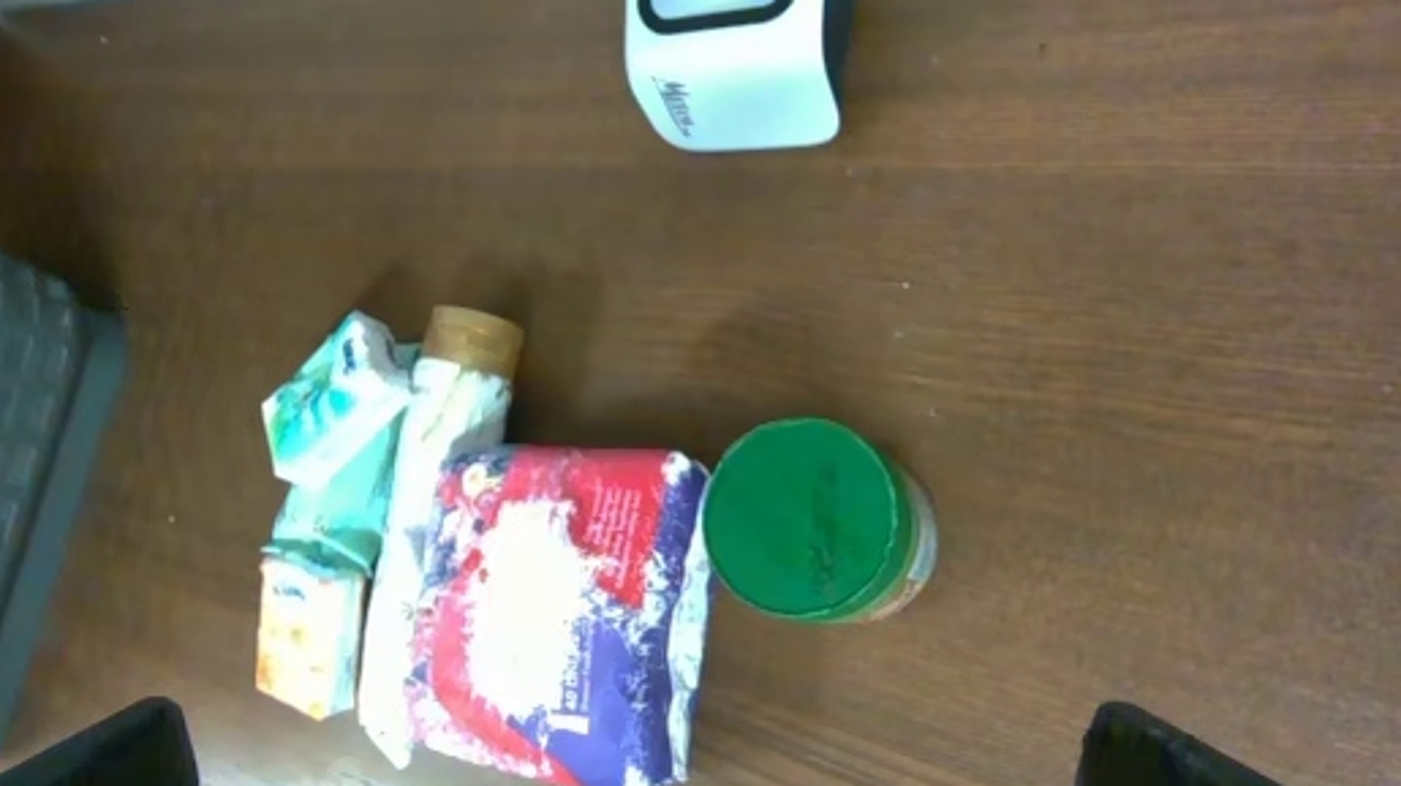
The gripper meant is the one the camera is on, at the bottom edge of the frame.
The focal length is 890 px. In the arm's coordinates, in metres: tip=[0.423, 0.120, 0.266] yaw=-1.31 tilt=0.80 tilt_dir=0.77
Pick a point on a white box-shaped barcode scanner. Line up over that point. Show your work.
White box-shaped barcode scanner: pixel (738, 4)
Where the gripper would land: (954, 682)
Error right in the image: about -0.053 m
Error up in the image: about 0.268 m
Image right, in the arm's axes = (cos(yaw), sin(yaw)) = (cos(-1.31), sin(-1.31)) = (0.258, -0.966)
Image up, in the arm's axes = (-sin(yaw), cos(yaw)) = (0.966, 0.258)
Move = error right * image right + error up * image up = -0.053 * (0.258, -0.966) + 0.268 * (0.966, 0.258) = (0.245, 0.120) m
Target = tip + move = (0.423, 0.120) + (0.245, 0.120) = (0.668, 0.240) m
Distance to move = sqrt(0.245^2 + 0.120^2) = 0.273 m
Lined up before the move (within 0.02 m)? 0.273 >= 0.02, so no
